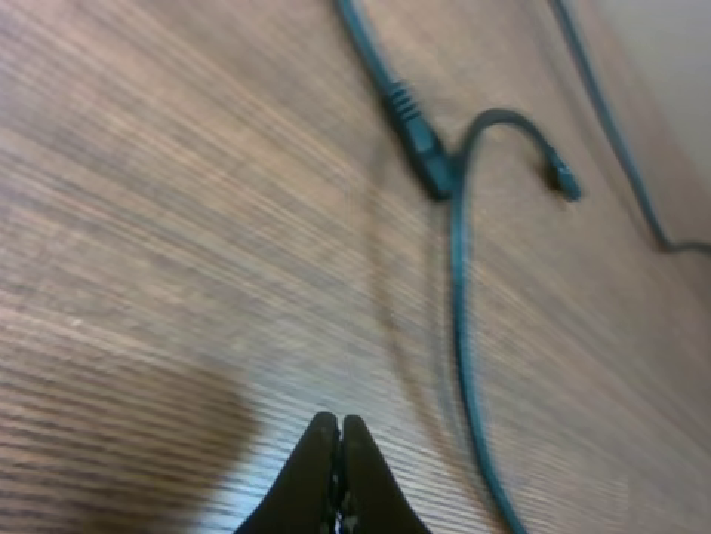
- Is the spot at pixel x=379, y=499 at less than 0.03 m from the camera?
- No
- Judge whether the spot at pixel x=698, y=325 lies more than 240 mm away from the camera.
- Yes
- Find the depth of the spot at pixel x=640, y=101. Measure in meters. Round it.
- The camera is 0.36 m from the spot at pixel x=640, y=101.
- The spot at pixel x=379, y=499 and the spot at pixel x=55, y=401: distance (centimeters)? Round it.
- Approximately 6 cm.
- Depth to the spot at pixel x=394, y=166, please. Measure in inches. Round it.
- 6 in from the camera.
